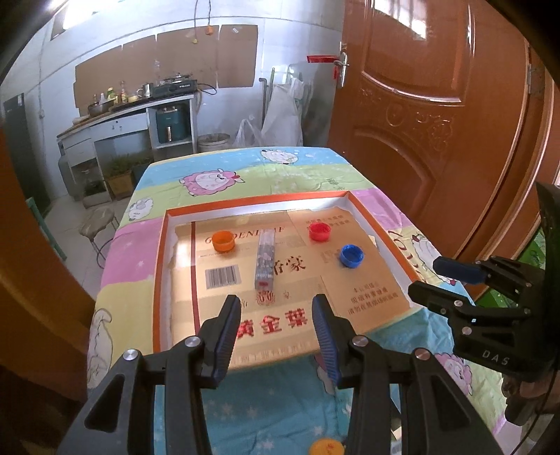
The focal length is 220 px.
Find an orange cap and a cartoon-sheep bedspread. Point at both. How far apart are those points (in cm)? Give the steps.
Orange cap: at (224, 240), depth ~ 27.8 cm
Cartoon-sheep bedspread: at (217, 182), depth ~ 40.8 cm
Difference across the image ~ 12.9 cm
Depth difference = 40.8 - 27.8 = 13.0 cm
Straight-line distance = sqrt(difference across the image**2 + depth difference**2) = sqrt(12.9**2 + 13.0**2) = 18.3 cm
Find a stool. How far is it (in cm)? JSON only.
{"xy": [99, 220], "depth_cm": 85.7}
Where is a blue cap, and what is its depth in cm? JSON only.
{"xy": [351, 255], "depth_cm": 27.0}
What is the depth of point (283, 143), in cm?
134.9
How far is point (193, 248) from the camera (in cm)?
27.4
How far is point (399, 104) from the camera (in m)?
0.529
